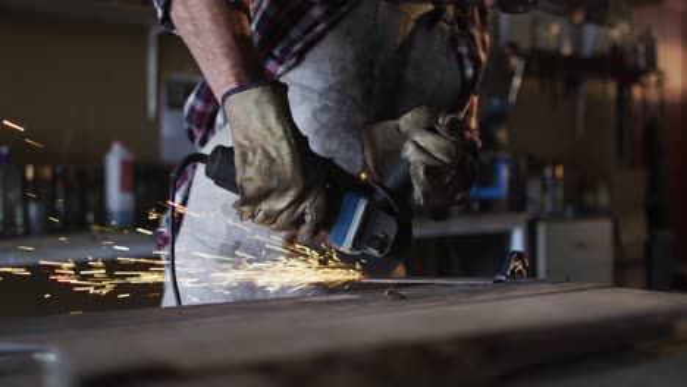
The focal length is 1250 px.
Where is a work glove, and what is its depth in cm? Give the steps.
Location: (275, 163)
Endpoints: (248, 88), (301, 242)
Size in pixels = sqrt((301 - 248)^2 + (242 - 88)^2) = 163 px
Real size: about 23.3 cm
Distance from the camera = focal length * real size / size in pixels = 1250 * 23.3 / 163 = 178.7 cm
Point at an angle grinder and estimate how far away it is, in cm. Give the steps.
Location: (350, 211)
Endpoints: (207, 156), (411, 236)
Size in pixels = sqrt((411 - 207)^2 + (236 - 156)^2) = 219 px
Real size: about 32.7 cm
Distance from the camera = focal length * real size / size in pixels = 1250 * 32.7 / 219 = 186.6 cm
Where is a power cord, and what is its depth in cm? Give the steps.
Location: (173, 214)
Endpoints: (176, 305), (187, 156)
Size in pixels = sqrt((187 - 176)^2 + (305 - 156)^2) = 149 px
Real size: about 23.9 cm
Distance from the camera = focal length * real size / size in pixels = 1250 * 23.9 / 149 = 200.5 cm
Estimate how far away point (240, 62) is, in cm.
180.7
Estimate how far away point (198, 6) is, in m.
1.808
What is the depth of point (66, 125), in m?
3.035
